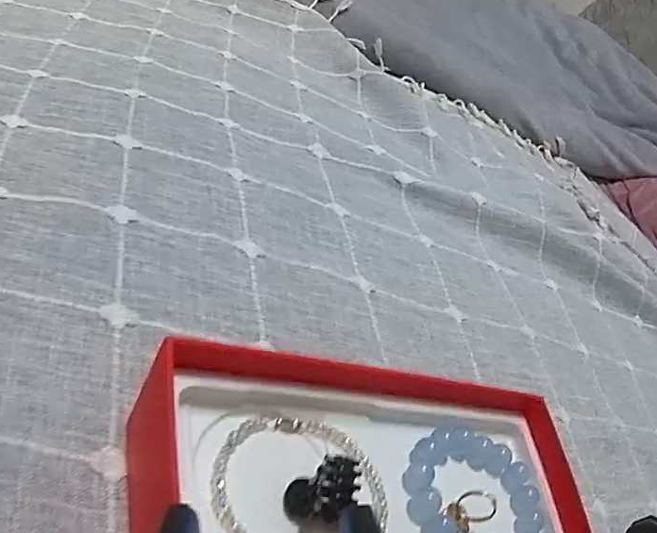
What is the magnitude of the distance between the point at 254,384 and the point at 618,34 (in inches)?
63.22

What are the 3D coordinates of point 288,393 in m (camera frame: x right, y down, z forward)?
(-0.014, 0.045, 0.201)

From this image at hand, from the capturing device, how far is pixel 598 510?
0.312m

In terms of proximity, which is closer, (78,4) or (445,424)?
(445,424)

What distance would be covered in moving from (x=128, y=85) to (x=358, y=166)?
18.6cm

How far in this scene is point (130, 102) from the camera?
0.376 m

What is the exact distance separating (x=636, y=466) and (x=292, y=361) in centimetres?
31.8

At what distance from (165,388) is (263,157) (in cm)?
26.3

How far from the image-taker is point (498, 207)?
495 millimetres

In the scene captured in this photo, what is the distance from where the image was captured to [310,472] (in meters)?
0.192

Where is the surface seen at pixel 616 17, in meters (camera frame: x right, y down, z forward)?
(0.819, -0.739, 1.405)

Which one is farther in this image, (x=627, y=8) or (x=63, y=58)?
(x=627, y=8)

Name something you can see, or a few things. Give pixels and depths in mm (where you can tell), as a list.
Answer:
- blue bead bracelet (419, 511)
- gold ring (471, 511)
- red tray (564, 485): 231 mm
- pearl bracelet (237, 515)

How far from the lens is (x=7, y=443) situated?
6.94 inches

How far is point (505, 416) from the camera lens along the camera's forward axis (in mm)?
253

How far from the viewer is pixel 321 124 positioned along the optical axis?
498 millimetres

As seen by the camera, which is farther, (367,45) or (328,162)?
(367,45)

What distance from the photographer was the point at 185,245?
29.6 cm
